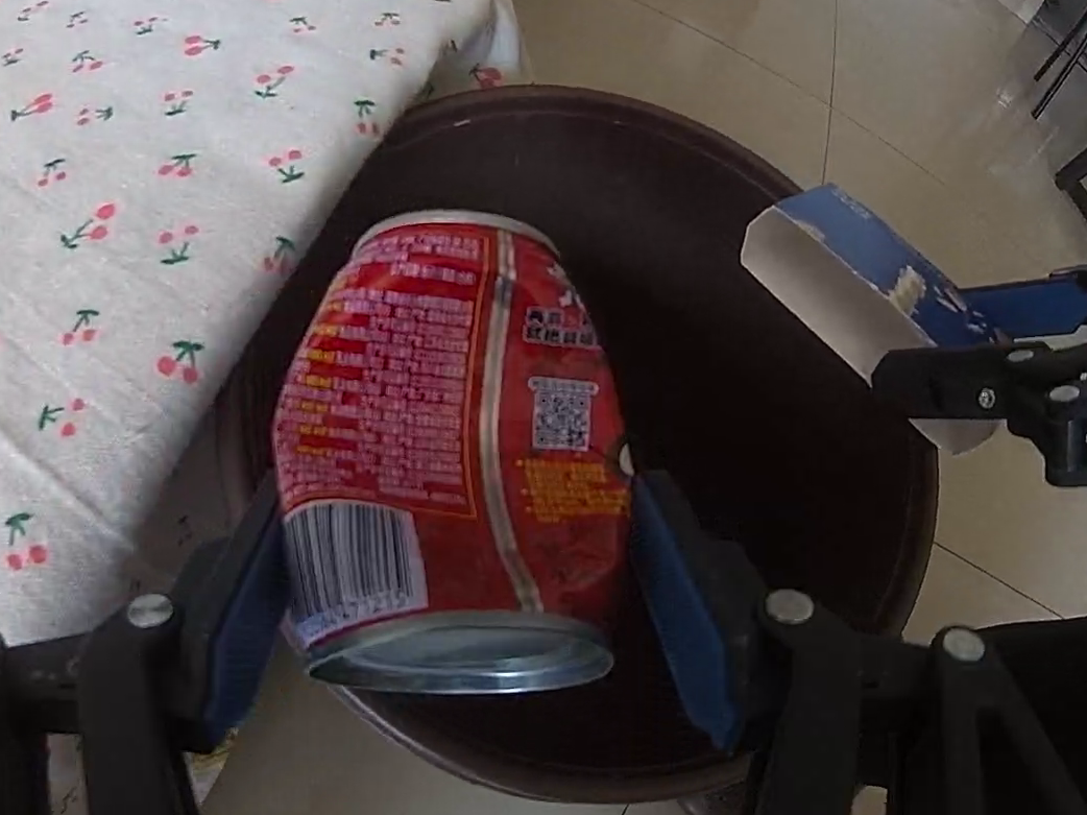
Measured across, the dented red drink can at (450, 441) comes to 2.2 inches.
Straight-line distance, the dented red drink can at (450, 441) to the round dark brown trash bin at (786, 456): 10.1 inches.
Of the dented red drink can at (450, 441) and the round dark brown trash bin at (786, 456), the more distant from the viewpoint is the round dark brown trash bin.
